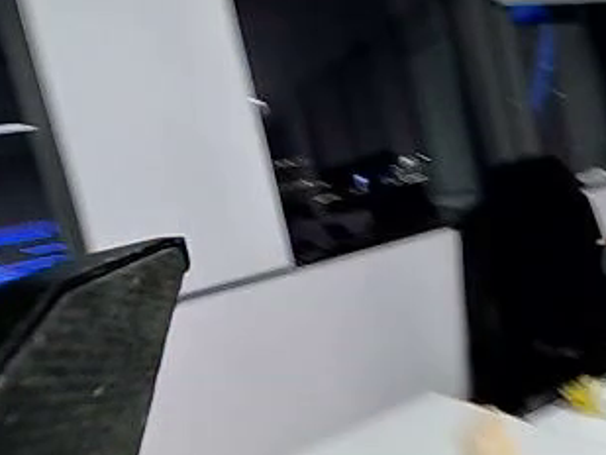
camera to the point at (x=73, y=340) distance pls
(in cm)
8 cm.
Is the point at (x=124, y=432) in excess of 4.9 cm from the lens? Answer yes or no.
yes
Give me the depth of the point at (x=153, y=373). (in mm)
97 mm, roughly.
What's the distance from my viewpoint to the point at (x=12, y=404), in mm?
Around 67 mm.
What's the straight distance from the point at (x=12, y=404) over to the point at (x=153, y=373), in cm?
Straight line: 3 cm.
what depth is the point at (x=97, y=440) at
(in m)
That's 0.08 m.
